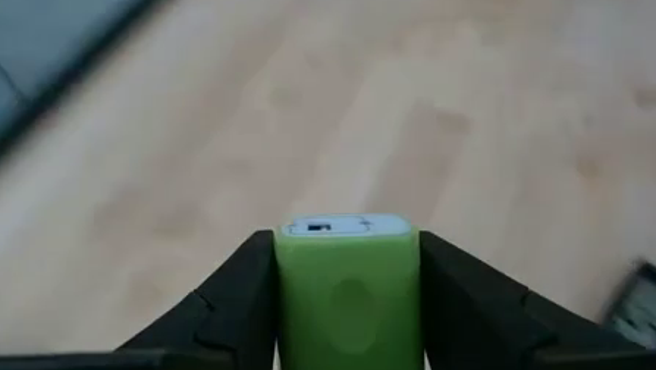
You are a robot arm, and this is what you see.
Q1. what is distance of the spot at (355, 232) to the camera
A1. 8.8 cm

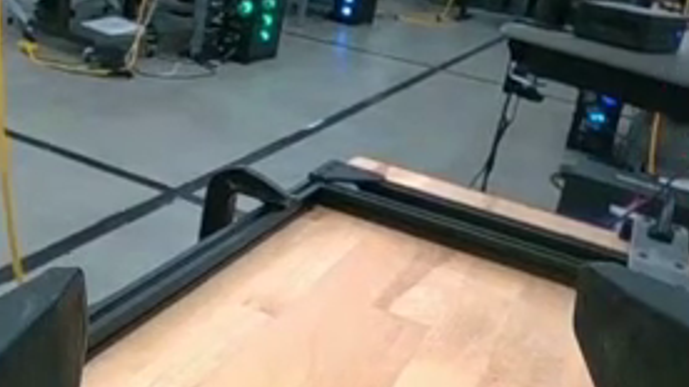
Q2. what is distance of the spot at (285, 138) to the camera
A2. 370.0 cm

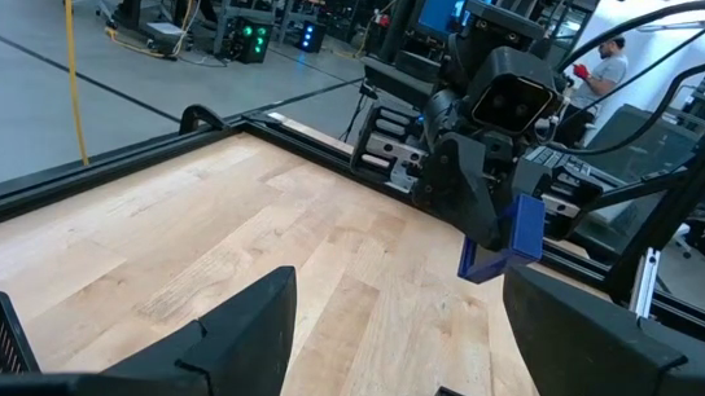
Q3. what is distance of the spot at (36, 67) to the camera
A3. 273.4 cm

